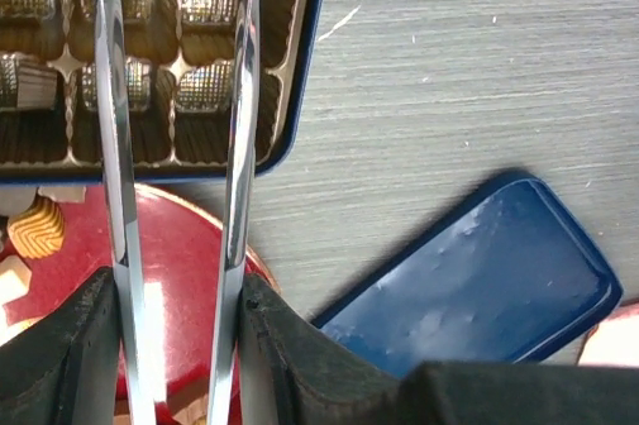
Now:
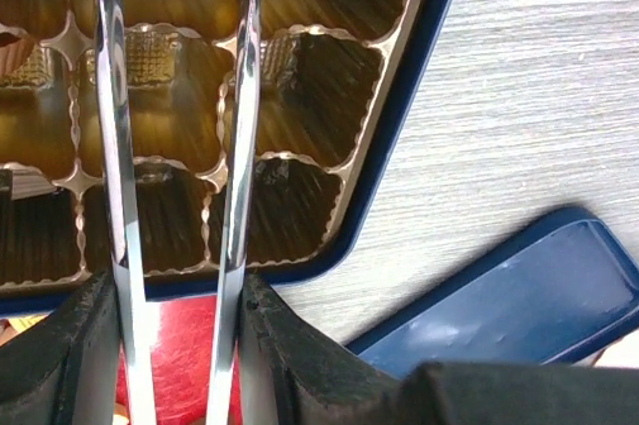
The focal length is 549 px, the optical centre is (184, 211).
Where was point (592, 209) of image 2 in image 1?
[538, 175]
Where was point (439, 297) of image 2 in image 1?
[405, 260]
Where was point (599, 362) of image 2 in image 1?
[581, 359]
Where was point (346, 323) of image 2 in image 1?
[318, 286]
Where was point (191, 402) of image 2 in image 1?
[178, 367]
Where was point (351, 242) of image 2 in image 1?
[290, 137]
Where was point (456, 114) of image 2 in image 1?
[393, 67]
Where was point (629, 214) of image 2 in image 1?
[574, 184]
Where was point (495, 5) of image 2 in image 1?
out of view
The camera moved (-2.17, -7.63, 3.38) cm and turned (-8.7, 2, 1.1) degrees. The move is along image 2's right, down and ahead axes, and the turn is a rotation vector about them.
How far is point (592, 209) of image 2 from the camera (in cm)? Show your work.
Match in image 1: (538, 175)
Lens distortion: small
With the camera's turn undone = (538, 175) rotated by (8.7, -2, -1.1) degrees = (517, 85)
Disparity in y = 85 - 209 = -124 px
Pixels from centre = 85 - 211 = -126 px
Depth = (focal length * move down - pixels from centre * move ahead) / disparity = (549 * (-7.63) - (-126) * 3.38) / (-124) = (-4188.87 - (-425.88)) / (-124) = -3762.99 / (-124) = 30.3 cm
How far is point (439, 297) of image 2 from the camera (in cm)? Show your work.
Match in image 1: (405, 260)
Lens distortion: small
With the camera's turn undone = (405, 260) rotated by (8.7, -2, -1.1) degrees = (383, 172)
Disparity in y = 172 - 297 = -125 px
Pixels from centre = 172 - 211 = -39 px
Depth = (focal length * move down - pixels from centre * move ahead) / disparity = (549 * (-7.63) - (-39) * 3.38) / (-125) = (-4188.87 - (-131.82)) / (-125) = -4057.05 / (-125) = 32.5 cm
